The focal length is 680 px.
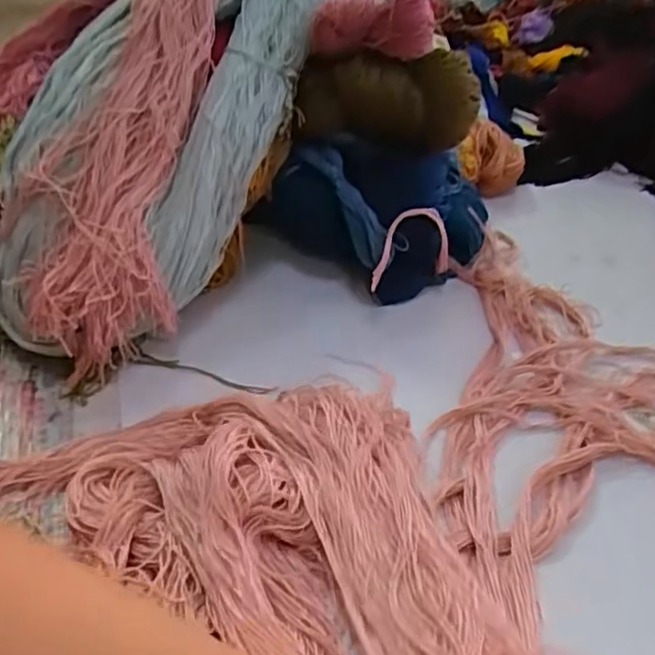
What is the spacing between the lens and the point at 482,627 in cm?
33.2

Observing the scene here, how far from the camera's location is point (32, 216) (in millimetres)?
463

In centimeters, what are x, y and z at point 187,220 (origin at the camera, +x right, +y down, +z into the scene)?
(-9.9, -7.5, 47.7)

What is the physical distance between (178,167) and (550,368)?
30.2 centimetres

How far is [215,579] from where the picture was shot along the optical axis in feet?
1.128

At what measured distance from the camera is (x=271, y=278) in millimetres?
582

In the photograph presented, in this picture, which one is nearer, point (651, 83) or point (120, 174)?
point (120, 174)

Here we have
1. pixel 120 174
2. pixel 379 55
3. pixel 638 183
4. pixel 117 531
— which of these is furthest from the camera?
pixel 638 183

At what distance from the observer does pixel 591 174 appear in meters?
0.719

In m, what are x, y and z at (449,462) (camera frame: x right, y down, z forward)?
(0.079, 0.087, 0.439)

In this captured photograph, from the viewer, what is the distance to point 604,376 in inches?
19.70

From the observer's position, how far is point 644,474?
437 millimetres

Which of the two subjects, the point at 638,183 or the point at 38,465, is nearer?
the point at 38,465

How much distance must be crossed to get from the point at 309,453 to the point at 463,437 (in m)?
0.112

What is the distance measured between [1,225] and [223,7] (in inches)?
9.24

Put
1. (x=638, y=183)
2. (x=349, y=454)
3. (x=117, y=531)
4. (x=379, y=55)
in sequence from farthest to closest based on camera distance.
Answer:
1. (x=638, y=183)
2. (x=379, y=55)
3. (x=349, y=454)
4. (x=117, y=531)

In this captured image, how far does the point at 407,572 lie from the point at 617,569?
0.559 feet

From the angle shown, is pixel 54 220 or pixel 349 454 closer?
pixel 349 454

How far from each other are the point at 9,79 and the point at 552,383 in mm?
471

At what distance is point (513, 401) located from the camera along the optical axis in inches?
18.61

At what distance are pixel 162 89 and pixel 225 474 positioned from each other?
27.0cm

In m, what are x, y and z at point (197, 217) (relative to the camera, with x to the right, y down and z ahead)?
(-0.092, -0.078, 0.481)

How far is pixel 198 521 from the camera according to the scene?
370 mm
